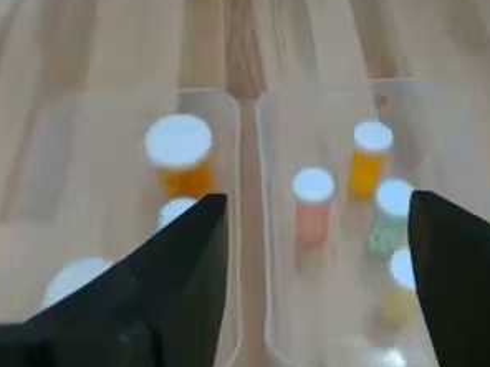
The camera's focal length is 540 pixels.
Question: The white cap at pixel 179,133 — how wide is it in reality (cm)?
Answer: 4 centimetres

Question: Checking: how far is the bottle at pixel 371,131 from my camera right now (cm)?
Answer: 36 centimetres

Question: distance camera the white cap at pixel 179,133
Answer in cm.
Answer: 36 centimetres

